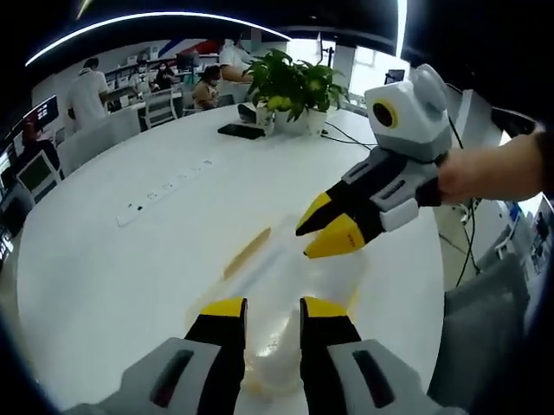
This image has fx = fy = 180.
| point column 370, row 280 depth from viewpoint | 229 mm |
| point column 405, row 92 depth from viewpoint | 84 mm |
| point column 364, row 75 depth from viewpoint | 3098 mm |
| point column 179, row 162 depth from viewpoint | 425 mm |
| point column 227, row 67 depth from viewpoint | 1062 mm |
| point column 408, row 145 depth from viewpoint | 115 mm |
